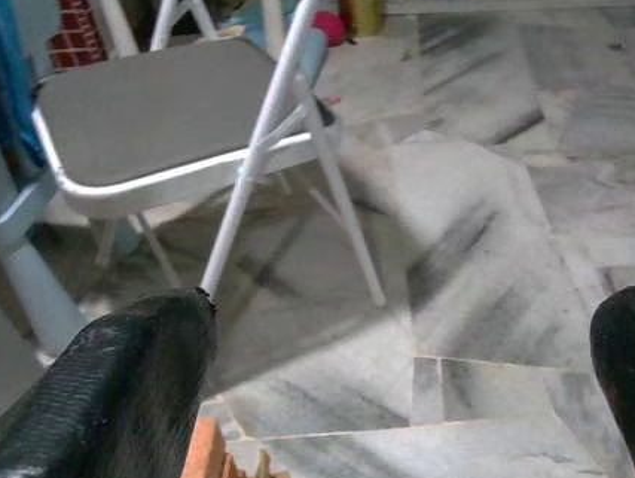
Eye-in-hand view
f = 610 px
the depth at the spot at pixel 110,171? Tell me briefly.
The spot at pixel 110,171 sits about 75.2cm away.
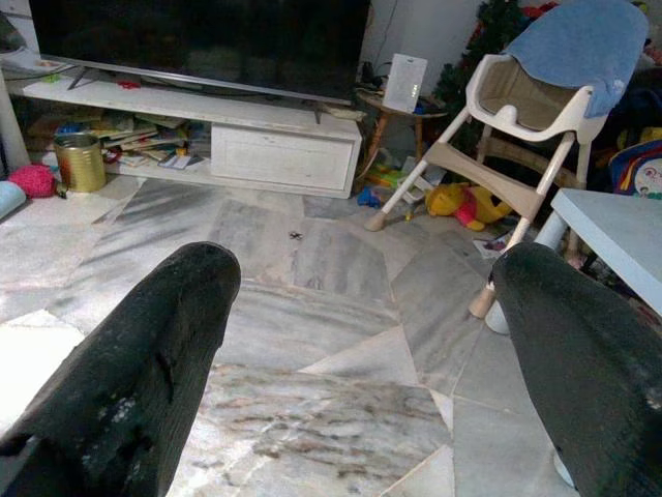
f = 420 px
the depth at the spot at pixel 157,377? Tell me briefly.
The spot at pixel 157,377 sits about 6.3cm away.
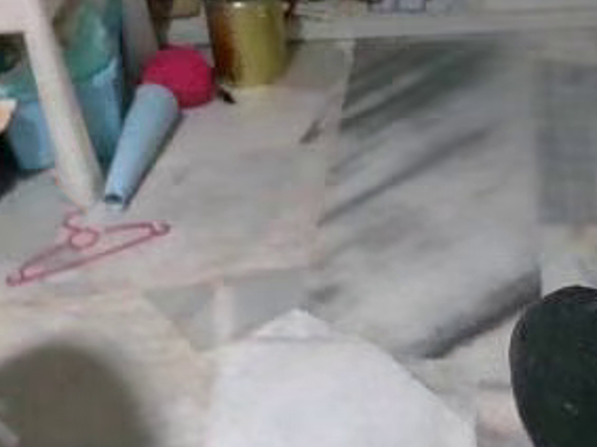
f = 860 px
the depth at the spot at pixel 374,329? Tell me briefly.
The spot at pixel 374,329 sits about 107.1cm away.
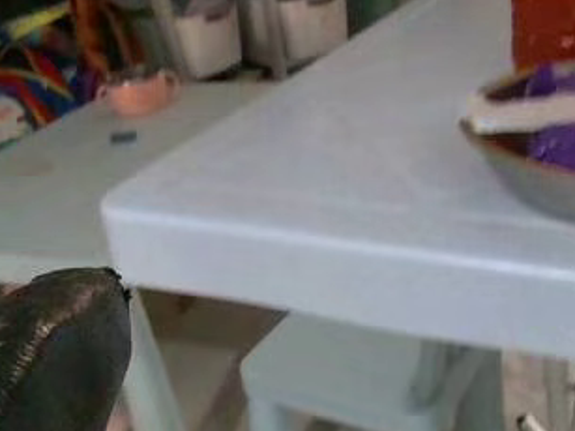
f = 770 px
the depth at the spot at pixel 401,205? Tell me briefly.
The spot at pixel 401,205 sits about 34.7cm away.
